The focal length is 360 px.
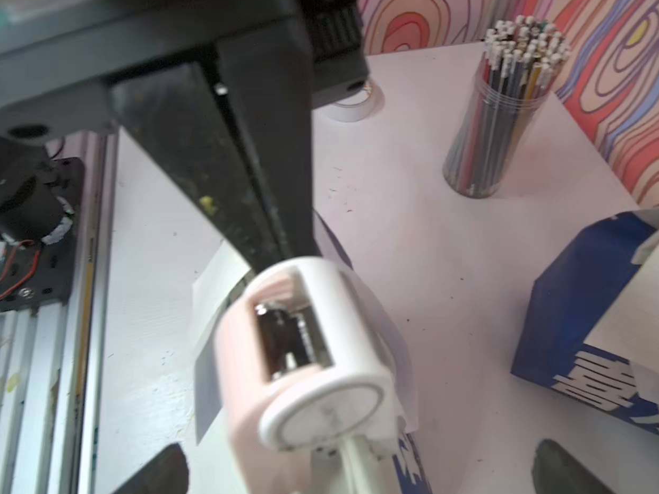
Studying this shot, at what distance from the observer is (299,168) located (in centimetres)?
10.1

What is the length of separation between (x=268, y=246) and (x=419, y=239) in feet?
1.233

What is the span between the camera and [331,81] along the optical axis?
13.6cm

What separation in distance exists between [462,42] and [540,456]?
2.699ft

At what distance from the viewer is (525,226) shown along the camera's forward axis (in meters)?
0.461

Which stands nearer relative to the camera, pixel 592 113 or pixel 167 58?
pixel 167 58

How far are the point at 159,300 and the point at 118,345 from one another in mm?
57

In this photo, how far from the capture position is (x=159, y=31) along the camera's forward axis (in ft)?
0.286

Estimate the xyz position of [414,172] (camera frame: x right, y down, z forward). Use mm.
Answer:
(126, -101, 512)

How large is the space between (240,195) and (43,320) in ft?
1.418

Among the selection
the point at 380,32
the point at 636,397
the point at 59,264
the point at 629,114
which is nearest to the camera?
the point at 636,397

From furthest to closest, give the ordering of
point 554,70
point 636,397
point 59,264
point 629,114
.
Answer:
1. point 629,114
2. point 59,264
3. point 554,70
4. point 636,397

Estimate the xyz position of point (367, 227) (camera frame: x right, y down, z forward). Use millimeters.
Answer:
(52, -24, 466)

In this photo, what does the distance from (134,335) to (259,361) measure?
15.04 inches

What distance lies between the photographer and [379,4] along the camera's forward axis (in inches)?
25.56

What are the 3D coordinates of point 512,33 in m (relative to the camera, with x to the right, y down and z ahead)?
(0.188, -0.203, 0.353)

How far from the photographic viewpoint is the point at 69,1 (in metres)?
0.087

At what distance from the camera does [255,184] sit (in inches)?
4.03

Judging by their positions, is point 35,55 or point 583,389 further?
point 583,389

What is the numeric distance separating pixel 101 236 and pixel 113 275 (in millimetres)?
59

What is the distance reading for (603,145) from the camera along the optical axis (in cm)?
53.2

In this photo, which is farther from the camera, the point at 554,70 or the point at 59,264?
the point at 59,264

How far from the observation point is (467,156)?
1.466ft
